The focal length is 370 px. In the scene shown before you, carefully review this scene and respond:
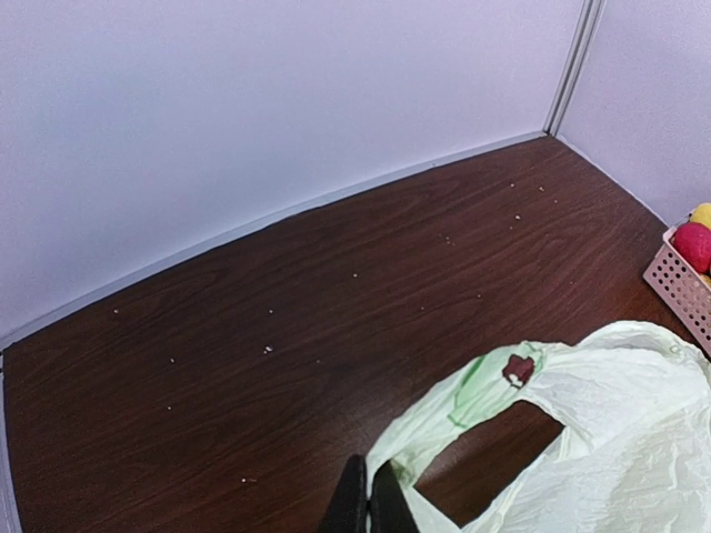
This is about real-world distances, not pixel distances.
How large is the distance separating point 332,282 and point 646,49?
0.747 metres

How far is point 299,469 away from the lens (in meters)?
0.309

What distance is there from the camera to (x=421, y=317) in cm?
42.1

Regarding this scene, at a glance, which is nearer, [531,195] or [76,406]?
[76,406]

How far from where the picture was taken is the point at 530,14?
1.653ft

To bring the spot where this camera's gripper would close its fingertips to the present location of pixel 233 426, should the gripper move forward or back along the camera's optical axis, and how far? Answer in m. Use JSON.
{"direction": "forward", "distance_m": 0.236}

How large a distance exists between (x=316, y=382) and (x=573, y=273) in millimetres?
382

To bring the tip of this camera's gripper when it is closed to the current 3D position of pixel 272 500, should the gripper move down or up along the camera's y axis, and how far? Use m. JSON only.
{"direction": "down", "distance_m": 0.147}

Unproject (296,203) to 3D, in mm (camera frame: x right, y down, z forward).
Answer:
(-101, -108, 535)

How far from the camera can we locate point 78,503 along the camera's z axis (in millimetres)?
252

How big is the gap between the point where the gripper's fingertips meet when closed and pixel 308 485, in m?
0.252

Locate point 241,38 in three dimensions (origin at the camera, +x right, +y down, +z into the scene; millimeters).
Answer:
(-133, -257, 331)

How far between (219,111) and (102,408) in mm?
357

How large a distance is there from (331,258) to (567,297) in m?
0.317

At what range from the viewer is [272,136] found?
442mm

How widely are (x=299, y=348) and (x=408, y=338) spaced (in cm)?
11.8

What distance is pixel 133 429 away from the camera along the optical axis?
0.312 metres

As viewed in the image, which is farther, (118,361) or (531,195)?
(531,195)

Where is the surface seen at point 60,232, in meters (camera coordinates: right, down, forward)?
(-0.367, -0.054, 0.346)

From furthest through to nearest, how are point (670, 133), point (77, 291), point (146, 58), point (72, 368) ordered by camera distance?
point (670, 133), point (77, 291), point (72, 368), point (146, 58)

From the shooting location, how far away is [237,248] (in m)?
0.473

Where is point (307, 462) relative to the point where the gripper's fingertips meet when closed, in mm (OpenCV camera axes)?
(-54, 118, 221)

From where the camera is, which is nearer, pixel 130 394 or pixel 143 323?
pixel 130 394

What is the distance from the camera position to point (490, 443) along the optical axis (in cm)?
33.1

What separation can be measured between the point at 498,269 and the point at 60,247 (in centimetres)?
56.5

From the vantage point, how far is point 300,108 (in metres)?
0.436

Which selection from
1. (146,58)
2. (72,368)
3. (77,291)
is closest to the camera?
(146,58)
